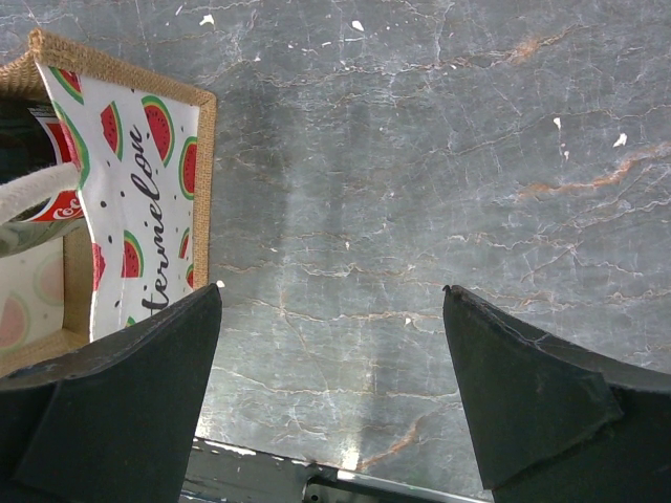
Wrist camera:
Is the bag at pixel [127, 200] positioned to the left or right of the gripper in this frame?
Aligning the TCP with the bag at pixel [127, 200] requires a shift to the left.
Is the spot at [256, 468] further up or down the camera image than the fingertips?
The spot at [256, 468] is further down in the camera image.
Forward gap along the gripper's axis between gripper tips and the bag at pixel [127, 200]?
Looking down the gripper's axis, the fingertips are behind the bag at pixel [127, 200] by 77 millimeters.
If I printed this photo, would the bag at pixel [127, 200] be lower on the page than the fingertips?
No.
